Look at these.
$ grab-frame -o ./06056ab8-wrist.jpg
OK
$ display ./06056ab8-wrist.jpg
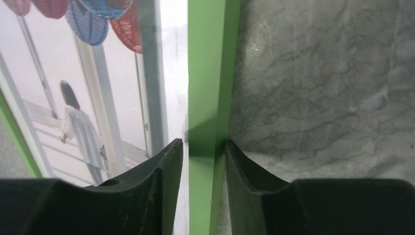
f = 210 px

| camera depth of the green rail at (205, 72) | 114 mm |
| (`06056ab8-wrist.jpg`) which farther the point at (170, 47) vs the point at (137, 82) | the point at (137, 82) |
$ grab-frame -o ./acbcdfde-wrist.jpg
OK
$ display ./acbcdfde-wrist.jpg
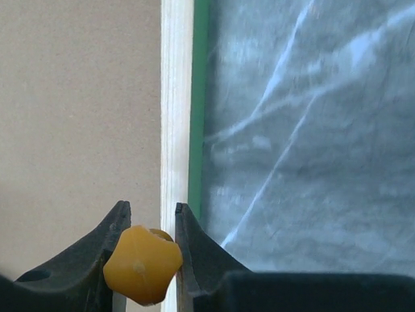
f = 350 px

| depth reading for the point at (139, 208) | 206 mm |
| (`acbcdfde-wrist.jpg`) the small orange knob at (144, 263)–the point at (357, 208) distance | 121 mm |
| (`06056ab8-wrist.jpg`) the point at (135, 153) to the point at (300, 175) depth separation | 63 mm |
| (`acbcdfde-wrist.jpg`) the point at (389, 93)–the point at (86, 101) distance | 152 mm |
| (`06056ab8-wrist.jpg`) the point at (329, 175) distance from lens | 127 mm |
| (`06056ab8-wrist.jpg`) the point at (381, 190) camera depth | 32 mm |
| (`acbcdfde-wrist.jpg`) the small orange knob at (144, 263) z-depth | 81 mm |
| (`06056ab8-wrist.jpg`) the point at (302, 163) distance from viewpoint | 132 mm |
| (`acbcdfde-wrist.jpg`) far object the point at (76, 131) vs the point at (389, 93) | the point at (76, 131) |
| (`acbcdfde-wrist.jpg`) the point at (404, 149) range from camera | 155 mm |
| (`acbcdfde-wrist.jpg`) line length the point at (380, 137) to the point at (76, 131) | 161 mm |
